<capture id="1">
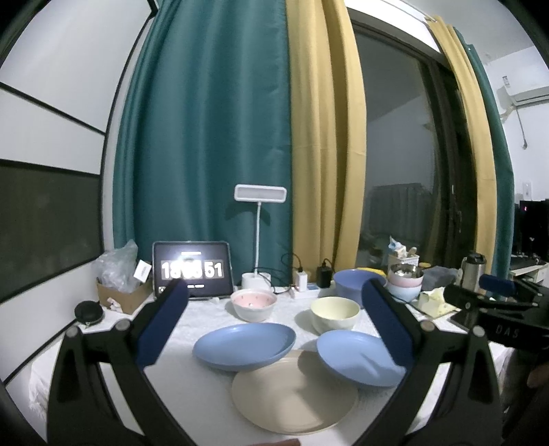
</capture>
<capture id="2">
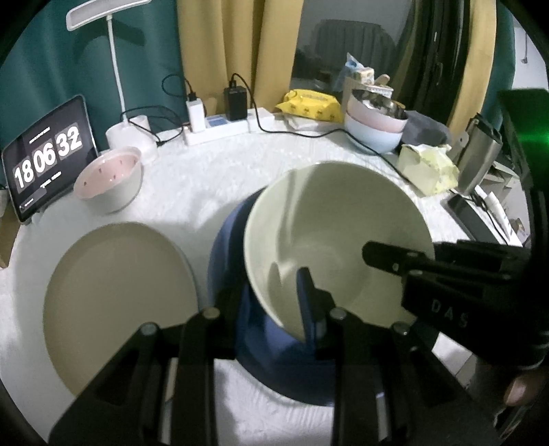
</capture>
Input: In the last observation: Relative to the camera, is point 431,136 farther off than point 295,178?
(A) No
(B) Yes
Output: B
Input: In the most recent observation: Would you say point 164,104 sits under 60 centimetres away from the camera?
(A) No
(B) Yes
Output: B
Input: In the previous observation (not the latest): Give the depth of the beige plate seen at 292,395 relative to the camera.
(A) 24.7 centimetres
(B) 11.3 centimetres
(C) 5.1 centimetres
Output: A
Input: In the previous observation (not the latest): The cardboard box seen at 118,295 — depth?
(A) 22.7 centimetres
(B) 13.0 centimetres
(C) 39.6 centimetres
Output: C
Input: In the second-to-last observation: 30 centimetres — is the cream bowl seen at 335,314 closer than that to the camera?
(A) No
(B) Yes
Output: A
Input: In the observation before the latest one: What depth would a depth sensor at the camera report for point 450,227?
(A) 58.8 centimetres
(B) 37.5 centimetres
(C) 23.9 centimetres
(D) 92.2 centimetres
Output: D
